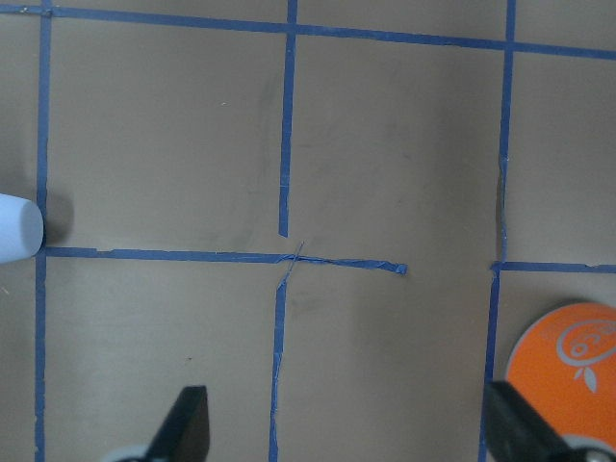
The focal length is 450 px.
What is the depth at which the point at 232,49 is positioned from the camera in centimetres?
45.4

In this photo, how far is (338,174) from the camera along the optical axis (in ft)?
1.549

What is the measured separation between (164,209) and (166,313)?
0.356 feet

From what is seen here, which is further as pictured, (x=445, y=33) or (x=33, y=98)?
(x=445, y=33)

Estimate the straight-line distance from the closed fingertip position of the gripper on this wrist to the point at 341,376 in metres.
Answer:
0.343

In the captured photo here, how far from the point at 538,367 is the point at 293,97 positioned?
37.9cm

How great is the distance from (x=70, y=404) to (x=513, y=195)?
52.2 centimetres

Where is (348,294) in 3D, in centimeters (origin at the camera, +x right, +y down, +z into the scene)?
(4.3, 6.6, 48.2)

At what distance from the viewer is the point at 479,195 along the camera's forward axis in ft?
1.597

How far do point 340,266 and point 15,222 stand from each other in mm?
308

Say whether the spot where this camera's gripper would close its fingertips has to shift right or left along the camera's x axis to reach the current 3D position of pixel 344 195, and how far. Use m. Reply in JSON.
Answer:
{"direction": "right", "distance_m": 0.025}

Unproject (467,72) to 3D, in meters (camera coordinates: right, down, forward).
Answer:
(0.169, -0.171, 0.476)

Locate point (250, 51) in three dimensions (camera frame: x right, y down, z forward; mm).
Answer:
(-60, -185, 456)

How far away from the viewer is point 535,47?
48.1 cm

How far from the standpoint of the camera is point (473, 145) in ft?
1.583

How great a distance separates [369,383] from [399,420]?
5.6 centimetres

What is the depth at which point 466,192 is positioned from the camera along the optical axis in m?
0.485

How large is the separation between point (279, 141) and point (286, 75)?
0.223 ft

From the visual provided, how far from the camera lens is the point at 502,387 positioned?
13.7 cm

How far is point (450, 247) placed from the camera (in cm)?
48.8

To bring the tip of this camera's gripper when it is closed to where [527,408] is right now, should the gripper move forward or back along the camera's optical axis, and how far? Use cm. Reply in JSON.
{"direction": "back", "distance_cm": 3.6}

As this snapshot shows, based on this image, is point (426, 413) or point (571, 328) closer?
point (571, 328)

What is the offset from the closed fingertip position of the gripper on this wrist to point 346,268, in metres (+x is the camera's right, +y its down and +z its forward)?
(0.027, -0.020, 0.319)

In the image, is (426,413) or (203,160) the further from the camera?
(426,413)

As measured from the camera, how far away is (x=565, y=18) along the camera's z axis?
48.1 cm
